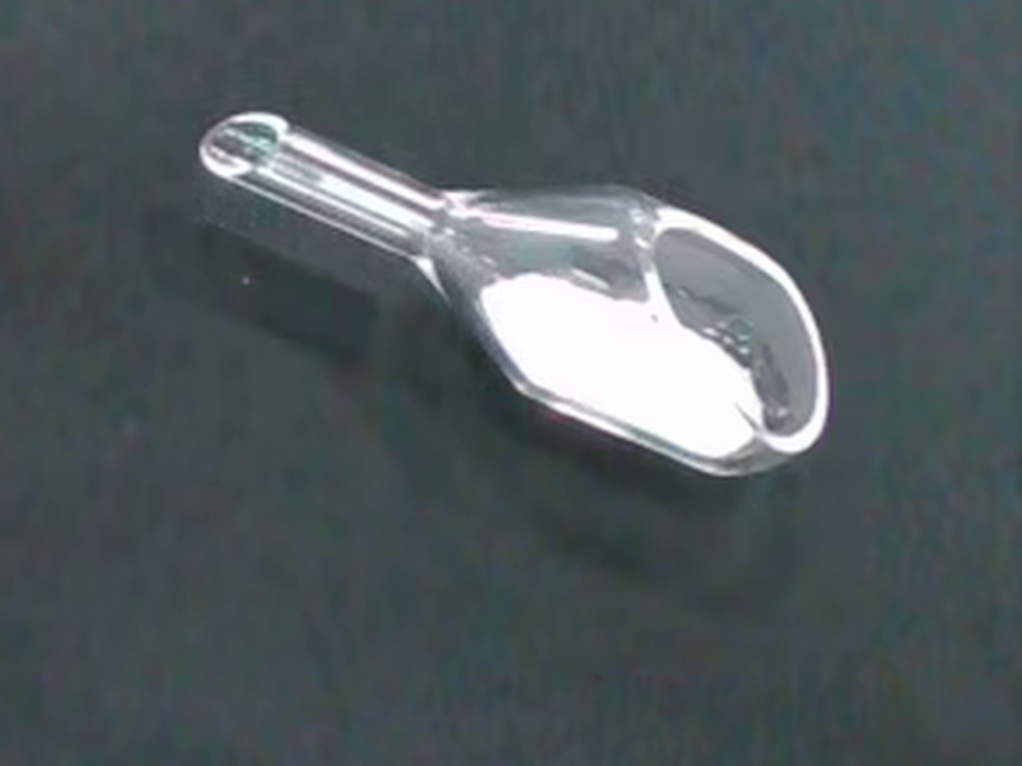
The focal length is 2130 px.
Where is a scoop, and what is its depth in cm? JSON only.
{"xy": [631, 316], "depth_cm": 32.9}
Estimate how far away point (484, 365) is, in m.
0.33
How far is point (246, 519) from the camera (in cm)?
30.4
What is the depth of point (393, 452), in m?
0.32
